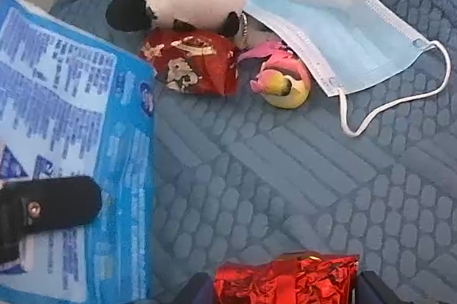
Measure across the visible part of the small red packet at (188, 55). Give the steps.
True span ~ 3.8 cm
Endpoints: (186, 92), (191, 31)
Span in pixels = sqrt((191 - 186)**2 + (92 - 31)**2) = 61 px
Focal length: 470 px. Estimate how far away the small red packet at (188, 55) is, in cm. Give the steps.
Distance from the camera = focal length * true span / span in pixels = 470 * 3.8 / 61 = 29.3 cm
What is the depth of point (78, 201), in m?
0.165
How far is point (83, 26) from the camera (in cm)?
34.9
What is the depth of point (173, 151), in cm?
26.5
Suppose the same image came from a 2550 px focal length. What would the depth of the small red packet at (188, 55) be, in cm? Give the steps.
Distance from the camera = focal length * true span / span in pixels = 2550 * 3.8 / 61 = 158.9 cm
